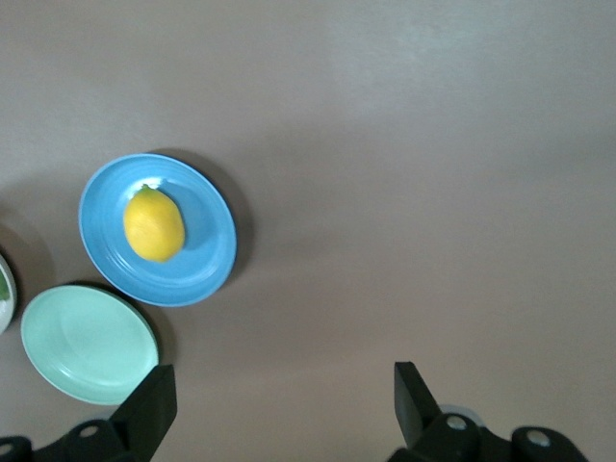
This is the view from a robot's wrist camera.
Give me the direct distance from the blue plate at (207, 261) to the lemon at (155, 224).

3.5 in.

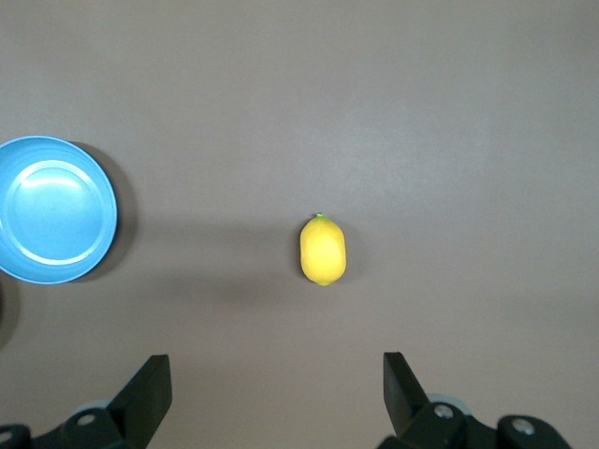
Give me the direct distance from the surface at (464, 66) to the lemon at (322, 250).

12.1 in.

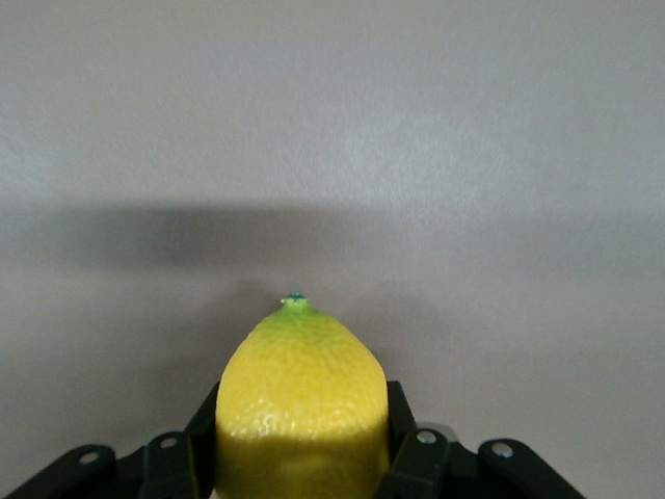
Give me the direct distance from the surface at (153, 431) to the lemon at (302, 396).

4.9 in.

